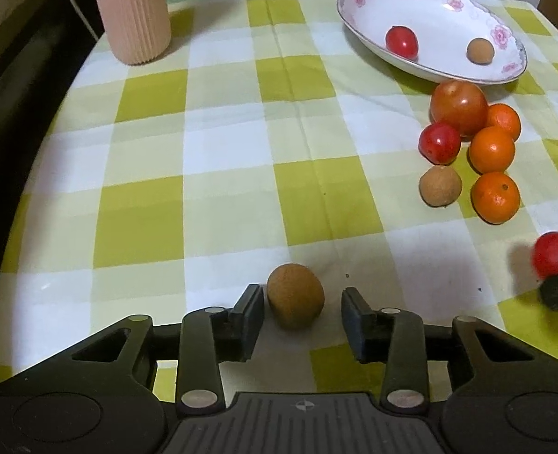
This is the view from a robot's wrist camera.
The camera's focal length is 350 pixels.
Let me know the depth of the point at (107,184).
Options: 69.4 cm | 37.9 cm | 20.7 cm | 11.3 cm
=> 20.7 cm
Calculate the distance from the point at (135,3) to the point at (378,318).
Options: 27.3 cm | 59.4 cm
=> 27.3 cm
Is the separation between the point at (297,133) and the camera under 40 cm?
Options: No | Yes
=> Yes
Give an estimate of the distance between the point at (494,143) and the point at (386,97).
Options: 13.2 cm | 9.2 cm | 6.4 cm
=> 9.2 cm
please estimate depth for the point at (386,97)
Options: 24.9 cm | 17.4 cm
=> 24.9 cm
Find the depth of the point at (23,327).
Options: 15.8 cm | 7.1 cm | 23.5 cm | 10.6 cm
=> 15.8 cm
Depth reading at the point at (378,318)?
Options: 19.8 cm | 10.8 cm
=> 10.8 cm
